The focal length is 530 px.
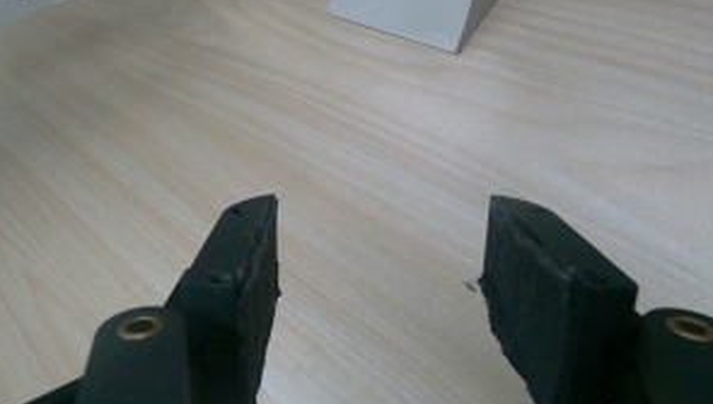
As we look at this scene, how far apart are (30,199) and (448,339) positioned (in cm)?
24.3

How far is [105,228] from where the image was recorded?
0.258 m

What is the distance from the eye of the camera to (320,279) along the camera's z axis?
21.0cm

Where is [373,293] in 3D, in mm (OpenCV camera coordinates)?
(6, 35, 201)

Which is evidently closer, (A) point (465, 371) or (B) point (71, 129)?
(A) point (465, 371)

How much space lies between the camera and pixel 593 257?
0.078 m

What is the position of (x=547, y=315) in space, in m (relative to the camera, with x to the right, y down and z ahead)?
(0.028, 0.017, 0.080)

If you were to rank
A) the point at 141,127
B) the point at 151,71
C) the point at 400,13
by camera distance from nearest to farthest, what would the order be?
1. the point at 400,13
2. the point at 141,127
3. the point at 151,71

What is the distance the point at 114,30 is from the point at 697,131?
326 mm

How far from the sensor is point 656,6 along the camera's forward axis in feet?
0.725

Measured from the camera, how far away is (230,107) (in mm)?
270

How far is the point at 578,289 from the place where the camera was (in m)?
0.072

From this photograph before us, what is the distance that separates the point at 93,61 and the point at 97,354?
0.315 meters

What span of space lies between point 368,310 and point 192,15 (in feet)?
0.725

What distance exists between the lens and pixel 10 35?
37.6 cm

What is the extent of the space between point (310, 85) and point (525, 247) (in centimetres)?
19.2

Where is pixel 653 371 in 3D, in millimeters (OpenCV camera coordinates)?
(36, 21, 65)

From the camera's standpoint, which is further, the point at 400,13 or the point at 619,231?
the point at 400,13

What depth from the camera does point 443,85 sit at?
0.235m

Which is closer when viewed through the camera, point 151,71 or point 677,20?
point 677,20

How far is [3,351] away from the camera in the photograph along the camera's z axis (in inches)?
9.51

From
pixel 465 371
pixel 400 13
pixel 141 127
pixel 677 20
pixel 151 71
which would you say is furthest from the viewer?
pixel 151 71

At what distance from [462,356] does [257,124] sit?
14.8 centimetres
